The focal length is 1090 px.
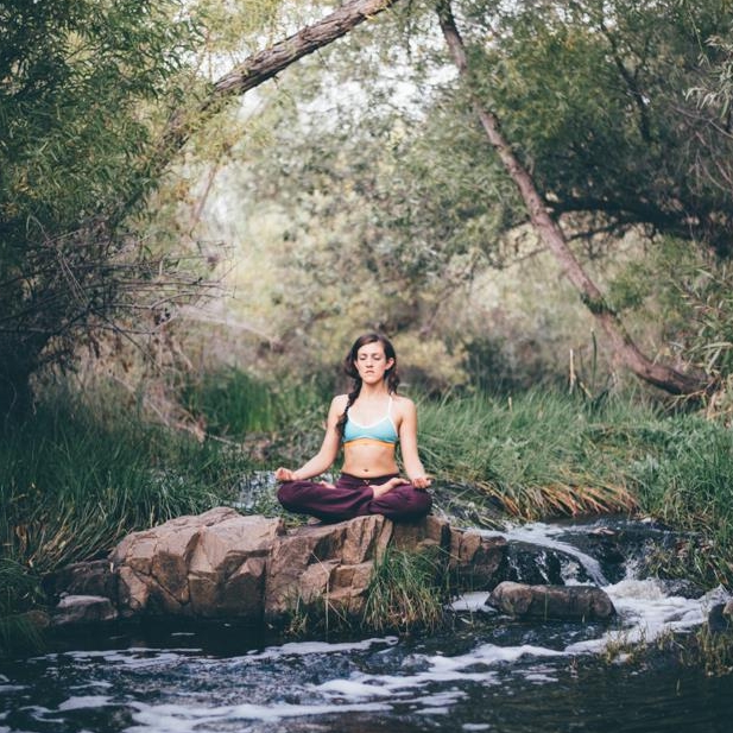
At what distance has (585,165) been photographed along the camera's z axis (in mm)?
12437

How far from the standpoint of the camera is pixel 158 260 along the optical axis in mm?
8392

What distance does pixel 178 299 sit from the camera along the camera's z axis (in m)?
9.05

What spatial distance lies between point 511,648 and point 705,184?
7166 mm

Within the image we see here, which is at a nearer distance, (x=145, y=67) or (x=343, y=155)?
(x=145, y=67)

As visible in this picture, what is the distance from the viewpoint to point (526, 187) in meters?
12.0

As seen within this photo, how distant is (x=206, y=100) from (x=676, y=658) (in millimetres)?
5786

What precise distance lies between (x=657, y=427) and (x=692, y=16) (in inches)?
156

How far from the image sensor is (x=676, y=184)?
39.5ft

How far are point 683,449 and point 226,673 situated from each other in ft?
18.4

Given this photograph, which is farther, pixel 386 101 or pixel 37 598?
pixel 386 101

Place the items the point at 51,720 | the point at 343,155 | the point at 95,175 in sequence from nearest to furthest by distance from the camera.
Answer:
the point at 51,720 → the point at 95,175 → the point at 343,155

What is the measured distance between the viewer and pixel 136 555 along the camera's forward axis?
22.2ft

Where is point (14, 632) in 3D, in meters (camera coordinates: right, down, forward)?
(-1.97, 1.49, 6.10)

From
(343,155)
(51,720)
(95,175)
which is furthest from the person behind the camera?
(343,155)

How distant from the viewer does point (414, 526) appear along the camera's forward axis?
6.93 m

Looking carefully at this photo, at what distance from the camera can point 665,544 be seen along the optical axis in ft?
26.1

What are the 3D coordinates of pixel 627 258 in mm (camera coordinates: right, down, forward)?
(3454, -1429, 14419)

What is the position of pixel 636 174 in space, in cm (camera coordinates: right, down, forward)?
(302, -216, 1223)

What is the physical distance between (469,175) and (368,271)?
9.18ft

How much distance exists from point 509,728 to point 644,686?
34.9 inches

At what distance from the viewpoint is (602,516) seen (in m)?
9.24

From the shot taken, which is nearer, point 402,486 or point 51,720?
point 51,720
